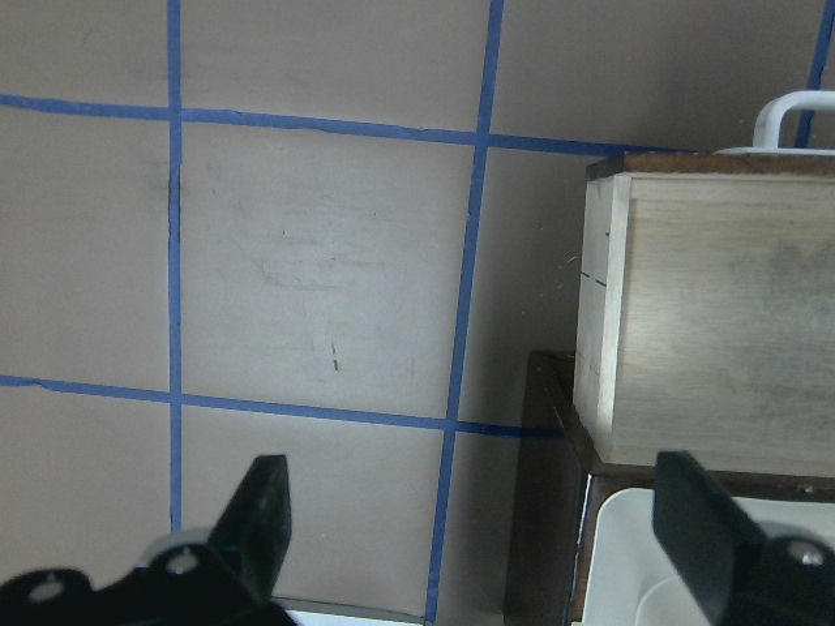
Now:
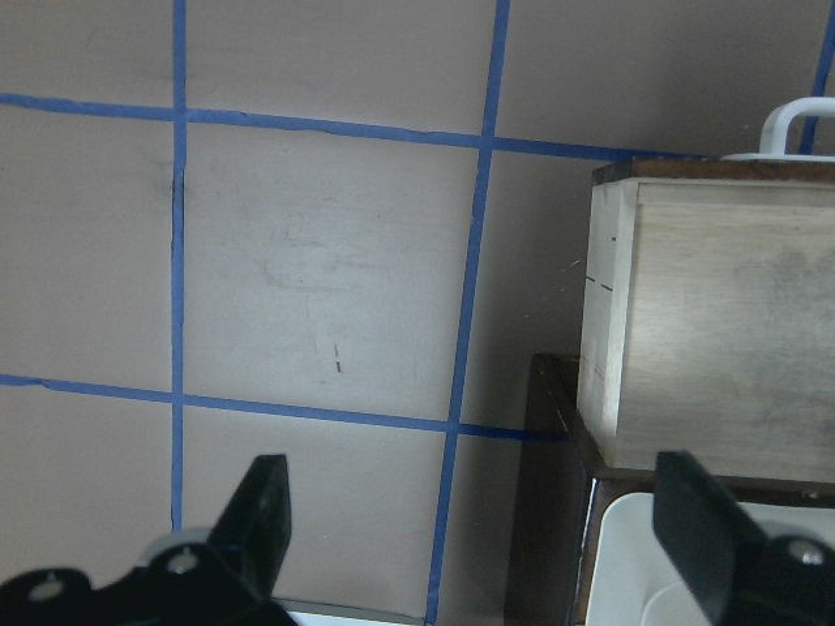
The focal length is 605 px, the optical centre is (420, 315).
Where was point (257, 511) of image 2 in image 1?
on the gripper
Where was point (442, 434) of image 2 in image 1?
[440, 432]
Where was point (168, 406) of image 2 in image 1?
[167, 406]
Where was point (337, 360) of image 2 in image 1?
[334, 358]
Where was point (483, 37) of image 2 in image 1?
[477, 33]
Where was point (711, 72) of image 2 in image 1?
[707, 67]
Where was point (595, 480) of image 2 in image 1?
[590, 476]
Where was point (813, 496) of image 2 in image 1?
[810, 490]
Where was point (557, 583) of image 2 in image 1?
[555, 580]
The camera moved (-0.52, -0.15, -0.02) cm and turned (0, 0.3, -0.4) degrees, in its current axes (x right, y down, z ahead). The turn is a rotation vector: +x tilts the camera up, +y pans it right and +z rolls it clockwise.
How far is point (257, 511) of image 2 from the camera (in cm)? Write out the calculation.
In image 1: it moves with the camera, so can't triangulate
Estimated depth ≈ 11.4 cm
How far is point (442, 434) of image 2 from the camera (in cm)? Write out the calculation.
In image 1: (440, 432)
Lens distortion: small
Without the rotation = (440, 432) rotated by (0, -0.3, 0.4) degrees = (436, 432)
Disparity in x = 436 - 442 = -6 px, too small to triangulate
Estimated depth ≈ 51.7 cm
